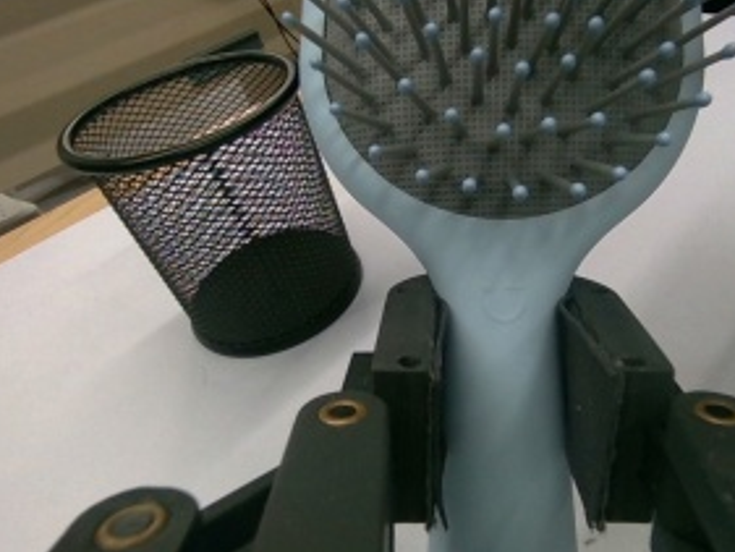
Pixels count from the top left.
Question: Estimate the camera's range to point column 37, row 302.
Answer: 33.3 cm, roughly.

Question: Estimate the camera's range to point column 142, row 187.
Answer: 20.0 cm, roughly.

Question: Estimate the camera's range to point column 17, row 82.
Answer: 124.5 cm, roughly.

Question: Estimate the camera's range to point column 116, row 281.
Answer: 32.8 cm, roughly.

